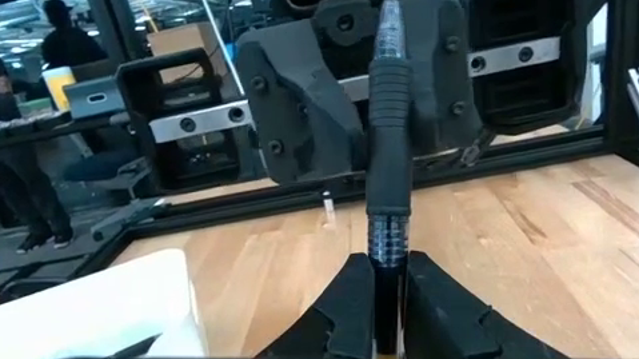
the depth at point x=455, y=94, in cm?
About 15.6 centimeters

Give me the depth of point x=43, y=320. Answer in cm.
About 38.0 centimeters

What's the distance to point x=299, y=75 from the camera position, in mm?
About 151 millimeters

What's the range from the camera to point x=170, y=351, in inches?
About 11.4 inches

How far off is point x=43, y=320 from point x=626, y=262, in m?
About 0.512 meters

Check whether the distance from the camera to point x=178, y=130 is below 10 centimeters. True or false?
False

